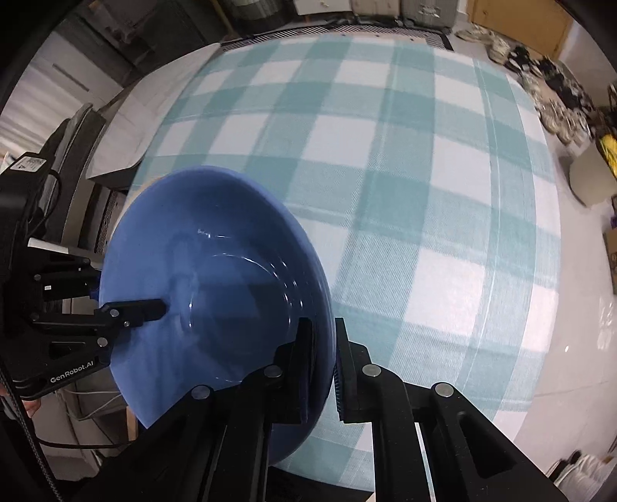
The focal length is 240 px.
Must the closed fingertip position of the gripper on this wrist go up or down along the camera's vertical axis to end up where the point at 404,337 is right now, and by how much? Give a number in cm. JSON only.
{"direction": "down", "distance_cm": 3.1}

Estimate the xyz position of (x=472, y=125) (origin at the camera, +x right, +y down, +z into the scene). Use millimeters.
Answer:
(206, -191, 224)

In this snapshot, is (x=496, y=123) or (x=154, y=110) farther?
(x=154, y=110)

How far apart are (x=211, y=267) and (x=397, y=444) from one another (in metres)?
0.167

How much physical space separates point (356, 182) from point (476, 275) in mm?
162

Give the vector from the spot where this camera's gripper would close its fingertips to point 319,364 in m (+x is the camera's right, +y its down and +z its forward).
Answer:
(-0.001, 0.003, -0.039)

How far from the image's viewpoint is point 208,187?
4.93 inches

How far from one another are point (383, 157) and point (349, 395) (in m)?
0.248

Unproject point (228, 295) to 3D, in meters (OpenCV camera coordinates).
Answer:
(-0.068, 0.020, 0.169)

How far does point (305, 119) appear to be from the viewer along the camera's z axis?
269mm

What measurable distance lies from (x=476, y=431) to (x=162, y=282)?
20.6 centimetres

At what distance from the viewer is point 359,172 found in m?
0.244

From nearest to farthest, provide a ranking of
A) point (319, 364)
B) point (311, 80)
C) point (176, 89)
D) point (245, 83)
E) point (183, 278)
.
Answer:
point (319, 364)
point (183, 278)
point (311, 80)
point (245, 83)
point (176, 89)

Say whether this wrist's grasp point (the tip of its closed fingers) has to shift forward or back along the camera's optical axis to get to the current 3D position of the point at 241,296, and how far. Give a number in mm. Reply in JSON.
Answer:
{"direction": "forward", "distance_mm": 37}

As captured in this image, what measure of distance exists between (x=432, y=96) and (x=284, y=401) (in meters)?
0.375

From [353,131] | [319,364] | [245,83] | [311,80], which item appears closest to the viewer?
[319,364]

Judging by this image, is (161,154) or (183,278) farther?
(161,154)

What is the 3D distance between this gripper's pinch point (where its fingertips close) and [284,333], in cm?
3.7

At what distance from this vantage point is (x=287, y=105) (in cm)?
27.9

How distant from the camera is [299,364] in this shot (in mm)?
81

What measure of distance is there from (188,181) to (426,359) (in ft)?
0.811

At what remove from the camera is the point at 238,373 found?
0.521 ft

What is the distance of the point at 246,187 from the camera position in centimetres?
10.9

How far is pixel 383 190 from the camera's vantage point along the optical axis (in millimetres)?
236

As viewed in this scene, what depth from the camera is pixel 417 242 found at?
0.728 feet

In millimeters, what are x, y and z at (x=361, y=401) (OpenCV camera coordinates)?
(14, 44, 68)
